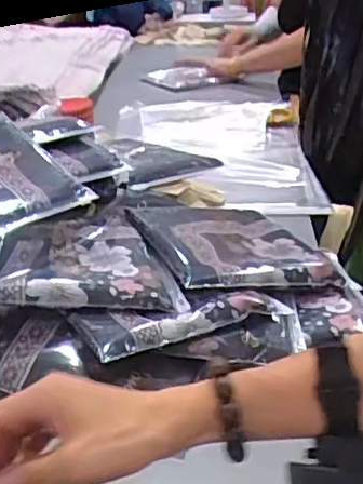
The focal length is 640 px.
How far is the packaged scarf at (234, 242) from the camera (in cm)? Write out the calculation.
Edges: (126, 208), (343, 282)
True span ≈ 25.1 cm
Span in pixels = √((343 − 126)² + (282 − 208)²) = 229 px
Depth = focal length × true span / span in pixels = 640 × 25.1 / 229 = 70.1 cm
